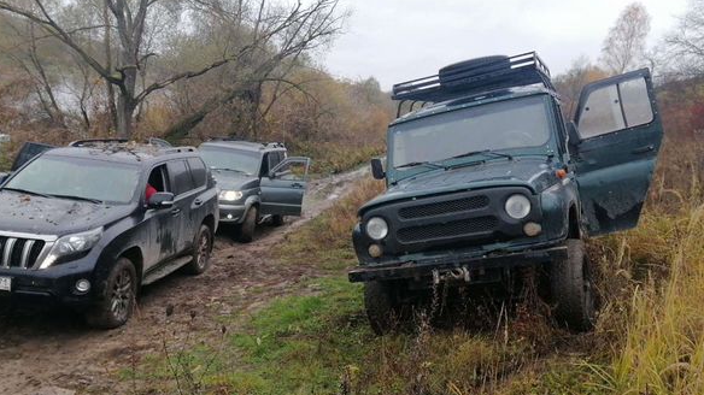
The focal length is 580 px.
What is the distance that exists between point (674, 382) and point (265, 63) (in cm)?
2141

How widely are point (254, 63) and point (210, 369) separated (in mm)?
22369

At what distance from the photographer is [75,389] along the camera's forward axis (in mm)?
4441

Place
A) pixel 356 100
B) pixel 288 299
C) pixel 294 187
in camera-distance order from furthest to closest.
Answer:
pixel 356 100 > pixel 294 187 > pixel 288 299

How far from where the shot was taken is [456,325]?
487 centimetres

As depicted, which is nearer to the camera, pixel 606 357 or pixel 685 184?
pixel 606 357

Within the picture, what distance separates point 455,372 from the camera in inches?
159

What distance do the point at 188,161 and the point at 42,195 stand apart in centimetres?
226

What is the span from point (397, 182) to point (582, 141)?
2087 millimetres

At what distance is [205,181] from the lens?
863 cm

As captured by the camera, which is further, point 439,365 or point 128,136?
point 128,136

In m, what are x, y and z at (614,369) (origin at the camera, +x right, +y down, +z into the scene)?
(1.72, 1.13, 3.73)

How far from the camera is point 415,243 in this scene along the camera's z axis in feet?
15.6

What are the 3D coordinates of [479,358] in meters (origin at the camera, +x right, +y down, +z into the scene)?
(0.93, 1.18, 4.19)

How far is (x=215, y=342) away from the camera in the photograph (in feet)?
17.8

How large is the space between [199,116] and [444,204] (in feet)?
63.3

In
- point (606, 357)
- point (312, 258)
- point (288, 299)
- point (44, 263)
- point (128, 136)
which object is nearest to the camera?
point (606, 357)

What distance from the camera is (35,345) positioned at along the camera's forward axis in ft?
17.4

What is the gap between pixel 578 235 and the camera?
5123mm

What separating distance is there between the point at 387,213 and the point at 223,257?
5.35m

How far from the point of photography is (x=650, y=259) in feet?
20.7

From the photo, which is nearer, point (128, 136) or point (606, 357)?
point (606, 357)

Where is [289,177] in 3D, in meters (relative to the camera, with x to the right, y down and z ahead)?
(-1.30, -0.41, 12.21)
